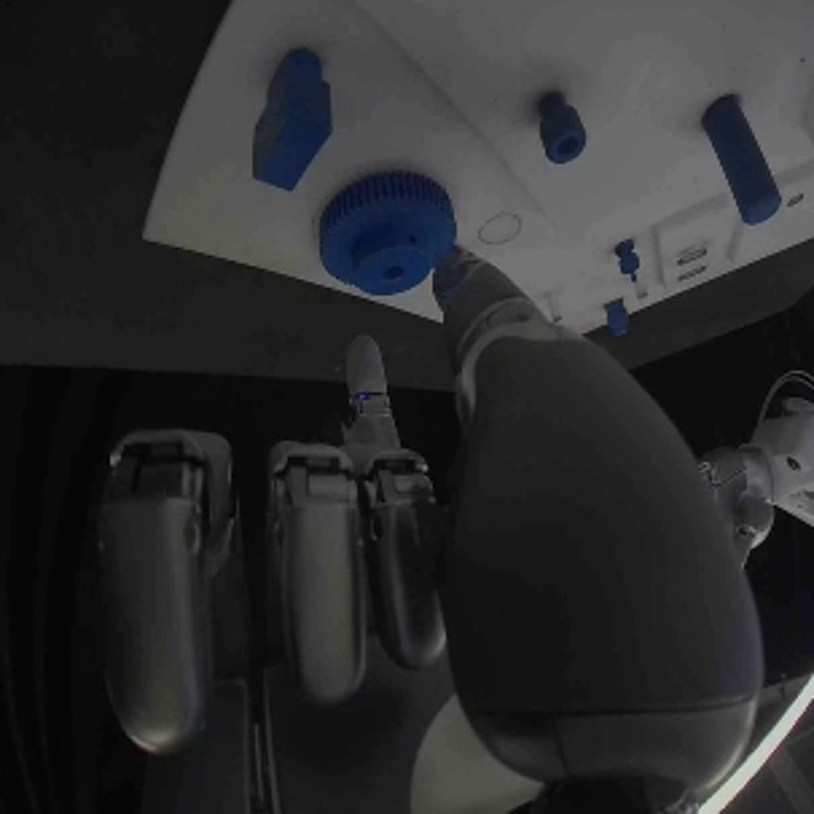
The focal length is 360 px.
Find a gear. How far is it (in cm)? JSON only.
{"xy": [385, 227], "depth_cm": 13.2}
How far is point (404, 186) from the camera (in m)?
0.12
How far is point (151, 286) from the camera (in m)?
0.14
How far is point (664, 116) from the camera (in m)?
0.10
